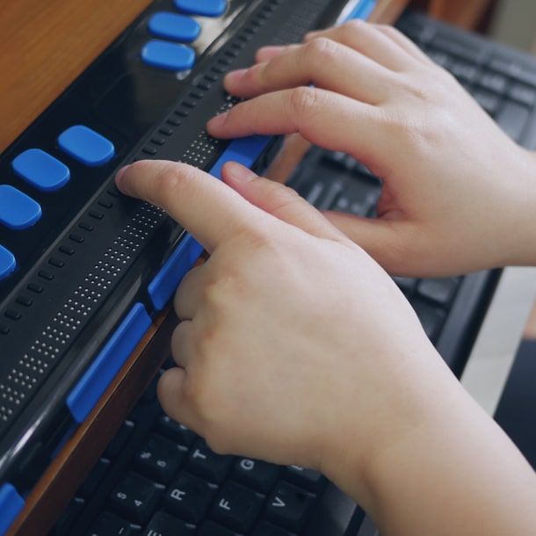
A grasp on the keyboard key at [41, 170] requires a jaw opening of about 1.5 cm.
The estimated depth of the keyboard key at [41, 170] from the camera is 44.6 cm.
